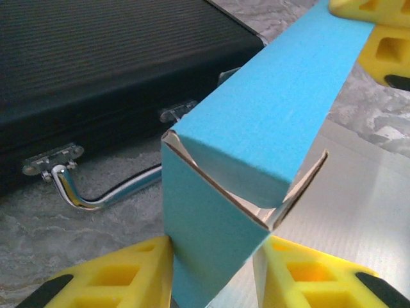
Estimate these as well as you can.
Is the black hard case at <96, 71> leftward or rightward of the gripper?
Left.
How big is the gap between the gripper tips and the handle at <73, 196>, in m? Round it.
Approximately 0.11 m.
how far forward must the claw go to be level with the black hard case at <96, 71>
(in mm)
Approximately 99 mm.
